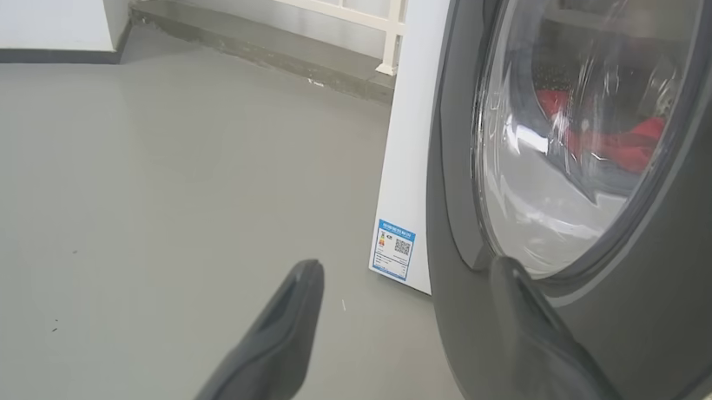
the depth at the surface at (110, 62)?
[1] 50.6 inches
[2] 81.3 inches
1
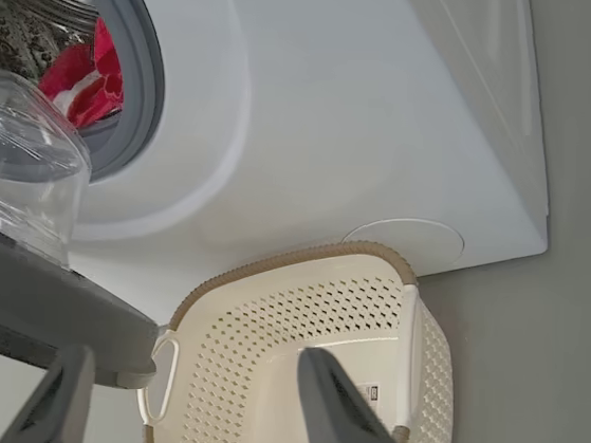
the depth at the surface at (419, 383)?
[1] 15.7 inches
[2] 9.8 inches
1
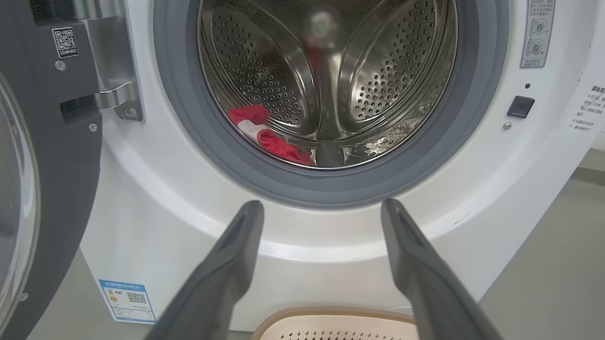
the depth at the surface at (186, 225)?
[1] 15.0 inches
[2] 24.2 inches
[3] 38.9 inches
1
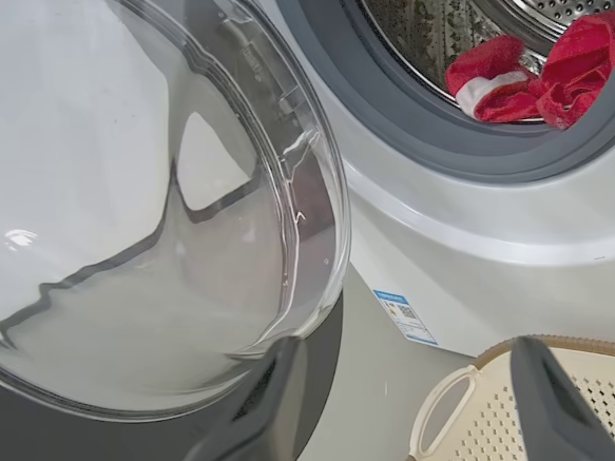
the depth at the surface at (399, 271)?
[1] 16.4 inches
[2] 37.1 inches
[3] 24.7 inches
3
